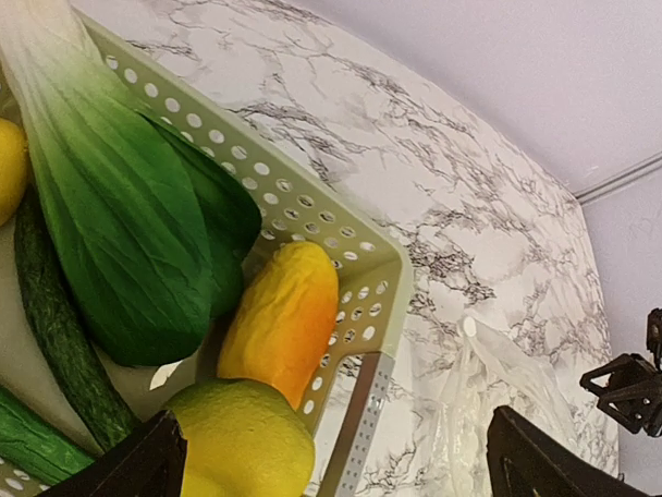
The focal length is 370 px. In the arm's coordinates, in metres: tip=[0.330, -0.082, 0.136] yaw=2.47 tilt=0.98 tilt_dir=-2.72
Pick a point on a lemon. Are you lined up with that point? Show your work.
Lemon: pixel (243, 443)
Where the gripper would land if lowered straight down: (264, 421)
Error right in the picture ≈ -0.010 m
Error up in the picture ≈ -0.009 m
Picture right, in the arm's axes = (cos(yaw), sin(yaw)) = (cos(2.47), sin(2.47)) = (-0.783, 0.622)
Picture up, in the arm's axes = (-sin(yaw), cos(yaw)) = (-0.622, -0.783)
Move = error right · picture right + error up · picture up = -0.010 · (-0.783, 0.622) + (-0.009) · (-0.622, -0.783) = (0.013, 0.001) m
New position = tip + move = (0.330, -0.082) + (0.013, 0.001) = (0.343, -0.081) m
Length of the move = √(0.013² + 0.001²) = 0.013 m
Lined up (within 0.02 m)? 0.013 < 0.02, so yes
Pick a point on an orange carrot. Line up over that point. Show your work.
Orange carrot: pixel (281, 317)
Where the gripper would land if lowered straight down: (264, 421)
Error right in the picture ≈ 0.021 m
Error up in the picture ≈ 0.050 m
Picture right, in the arm's axes = (cos(yaw), sin(yaw)) = (cos(2.47), sin(2.47)) = (-0.783, 0.622)
Picture up, in the arm's axes = (-sin(yaw), cos(yaw)) = (-0.622, -0.783)
Move = error right · picture right + error up · picture up = 0.021 · (-0.783, 0.622) + 0.050 · (-0.622, -0.783) = (-0.048, -0.026) m
New position = tip + move = (0.330, -0.082) + (-0.048, -0.026) = (0.282, -0.108) m
Length of the move = √((-0.048)² + (-0.026)²) = 0.055 m
Already lined up (within 0.02 m)? 0.055 ≥ 0.02, so no
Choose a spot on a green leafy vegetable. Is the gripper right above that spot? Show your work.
Green leafy vegetable: pixel (118, 225)
Where the gripper would land if lowered straight down: (264, 421)
Error right in the picture ≈ -0.066 m
Error up in the picture ≈ 0.075 m
Picture right, in the arm's axes = (cos(yaw), sin(yaw)) = (cos(2.47), sin(2.47)) = (-0.783, 0.622)
Picture up, in the arm's axes = (-sin(yaw), cos(yaw)) = (-0.622, -0.783)
Move = error right · picture right + error up · picture up = -0.066 · (-0.783, 0.622) + 0.075 · (-0.622, -0.783) = (0.005, -0.100) m
New position = tip + move = (0.330, -0.082) + (0.005, -0.100) = (0.335, -0.182) m
Length of the move = √(0.005² + (-0.100)²) = 0.100 m
Lined up (within 0.02 m)? 0.100 ≥ 0.02, so no
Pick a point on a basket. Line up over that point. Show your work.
Basket: pixel (335, 464)
Where the gripper would land if lowered straight down: (264, 421)
Error right in the picture ≈ 0.039 m
Error up in the picture ≈ -0.023 m
Picture right, in the arm's axes = (cos(yaw), sin(yaw)) = (cos(2.47), sin(2.47)) = (-0.783, 0.622)
Picture up, in the arm's axes = (-sin(yaw), cos(yaw)) = (-0.622, -0.783)
Move = error right · picture right + error up · picture up = 0.039 · (-0.783, 0.622) + (-0.023) · (-0.622, -0.783) = (-0.016, 0.042) m
New position = tip + move = (0.330, -0.082) + (-0.016, 0.042) = (0.314, -0.040) m
Length of the move = √((-0.016)² + 0.042²) = 0.045 m
Already lined up (within 0.02 m)? 0.045 ≥ 0.02, so no
